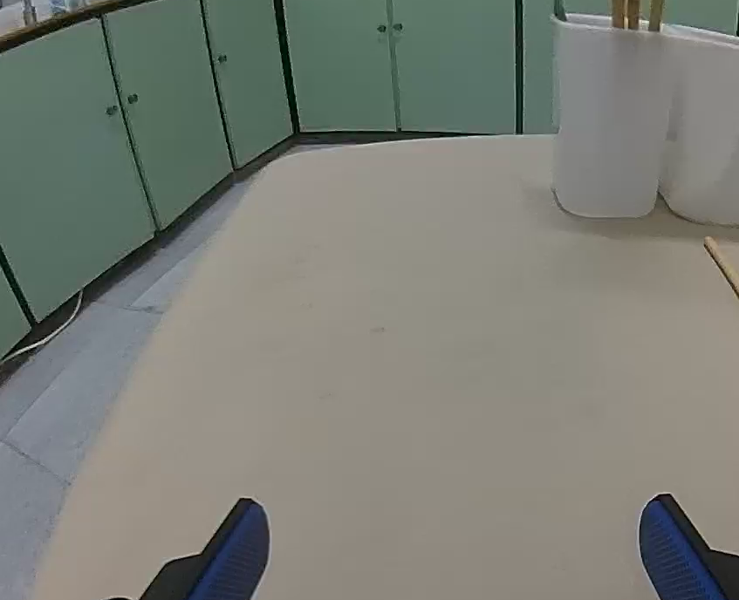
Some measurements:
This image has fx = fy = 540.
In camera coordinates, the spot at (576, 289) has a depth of 25 cm.
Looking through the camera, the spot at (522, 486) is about 16 cm away.
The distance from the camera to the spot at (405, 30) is 175 cm.
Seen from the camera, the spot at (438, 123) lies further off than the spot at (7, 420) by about 90 cm.
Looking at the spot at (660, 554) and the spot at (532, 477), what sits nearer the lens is the spot at (660, 554).
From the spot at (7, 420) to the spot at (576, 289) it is 125 cm.
